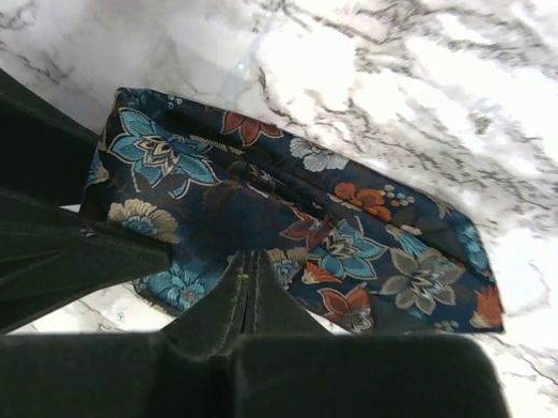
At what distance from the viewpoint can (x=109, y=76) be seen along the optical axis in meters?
0.189

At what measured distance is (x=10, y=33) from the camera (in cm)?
19.0

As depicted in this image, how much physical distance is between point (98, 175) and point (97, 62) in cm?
7.2

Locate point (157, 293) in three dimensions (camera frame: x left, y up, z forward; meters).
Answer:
(0.048, -0.034, 0.166)

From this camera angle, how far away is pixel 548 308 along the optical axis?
19.2 cm

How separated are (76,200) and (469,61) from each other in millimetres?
169

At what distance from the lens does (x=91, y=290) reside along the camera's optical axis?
15.2cm

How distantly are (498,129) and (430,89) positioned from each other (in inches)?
1.26

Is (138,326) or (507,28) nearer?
(507,28)

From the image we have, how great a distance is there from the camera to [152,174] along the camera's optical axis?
13.9 centimetres

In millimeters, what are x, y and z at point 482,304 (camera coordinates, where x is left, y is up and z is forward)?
(-85, -40, 177)

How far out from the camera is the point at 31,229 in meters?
0.122

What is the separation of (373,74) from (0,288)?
0.157 metres

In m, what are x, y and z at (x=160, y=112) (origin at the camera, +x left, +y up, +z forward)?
(0.045, 0.037, 0.160)

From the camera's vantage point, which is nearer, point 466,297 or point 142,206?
point 142,206

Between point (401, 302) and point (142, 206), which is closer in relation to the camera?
point (142, 206)

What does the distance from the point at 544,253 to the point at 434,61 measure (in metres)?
0.097

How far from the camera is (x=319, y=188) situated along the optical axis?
179 millimetres

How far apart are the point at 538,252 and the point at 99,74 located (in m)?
0.211

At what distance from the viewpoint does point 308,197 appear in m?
0.173

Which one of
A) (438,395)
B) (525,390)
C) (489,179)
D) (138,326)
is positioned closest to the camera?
(438,395)

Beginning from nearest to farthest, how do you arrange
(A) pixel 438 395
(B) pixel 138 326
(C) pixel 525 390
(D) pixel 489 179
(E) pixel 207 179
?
(A) pixel 438 395 < (E) pixel 207 179 < (D) pixel 489 179 < (C) pixel 525 390 < (B) pixel 138 326

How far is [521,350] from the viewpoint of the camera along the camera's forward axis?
202 millimetres
